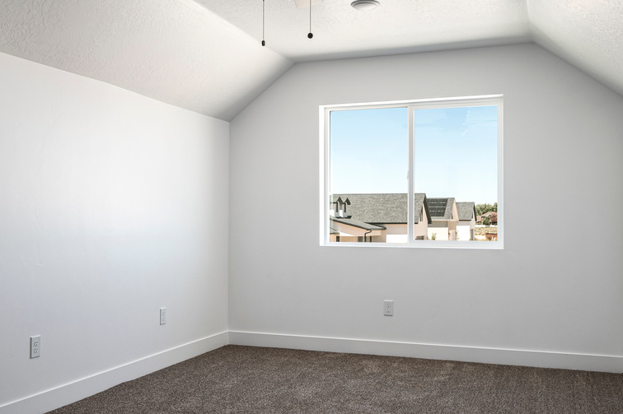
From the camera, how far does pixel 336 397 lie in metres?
3.42

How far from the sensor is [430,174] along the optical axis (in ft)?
15.2

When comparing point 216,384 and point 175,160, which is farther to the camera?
point 175,160

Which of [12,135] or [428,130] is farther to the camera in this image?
[428,130]

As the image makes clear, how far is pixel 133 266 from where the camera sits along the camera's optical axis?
3.87 m

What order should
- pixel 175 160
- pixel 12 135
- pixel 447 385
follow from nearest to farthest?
1. pixel 12 135
2. pixel 447 385
3. pixel 175 160

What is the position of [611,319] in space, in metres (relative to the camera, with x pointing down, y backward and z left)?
(0.77, -4.03, -2.04)

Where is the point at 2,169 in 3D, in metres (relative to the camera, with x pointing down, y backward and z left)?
(-0.18, -2.94, 1.54)

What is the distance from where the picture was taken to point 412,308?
14.8ft

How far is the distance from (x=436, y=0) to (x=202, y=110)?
200cm

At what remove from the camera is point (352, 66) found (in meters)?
4.73

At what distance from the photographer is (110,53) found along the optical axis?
3377 mm

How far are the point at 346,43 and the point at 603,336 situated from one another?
2.72 meters

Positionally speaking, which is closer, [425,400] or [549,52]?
[425,400]

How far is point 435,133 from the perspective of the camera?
463cm

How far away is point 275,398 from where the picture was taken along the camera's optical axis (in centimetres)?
340

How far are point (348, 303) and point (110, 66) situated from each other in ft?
8.15

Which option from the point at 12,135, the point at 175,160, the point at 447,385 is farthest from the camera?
the point at 175,160

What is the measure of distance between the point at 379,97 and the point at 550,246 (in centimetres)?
169

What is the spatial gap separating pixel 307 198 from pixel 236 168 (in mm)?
698

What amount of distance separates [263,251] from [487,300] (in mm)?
1819

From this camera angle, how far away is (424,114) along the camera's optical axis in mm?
4659

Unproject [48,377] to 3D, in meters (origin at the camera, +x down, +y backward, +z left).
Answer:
(0.93, -3.18, 1.43)
